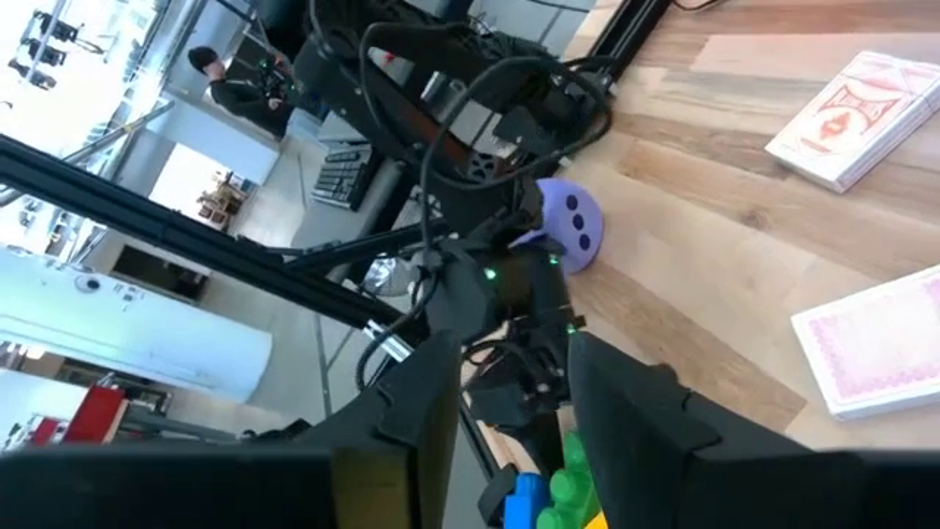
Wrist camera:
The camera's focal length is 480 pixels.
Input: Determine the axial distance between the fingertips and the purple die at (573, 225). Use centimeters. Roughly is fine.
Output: Approx. 37 centimeters.
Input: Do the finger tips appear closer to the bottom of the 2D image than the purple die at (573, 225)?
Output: Yes.
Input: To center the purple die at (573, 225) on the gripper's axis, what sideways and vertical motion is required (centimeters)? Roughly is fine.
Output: Right: 9 centimeters / down: 8 centimeters.
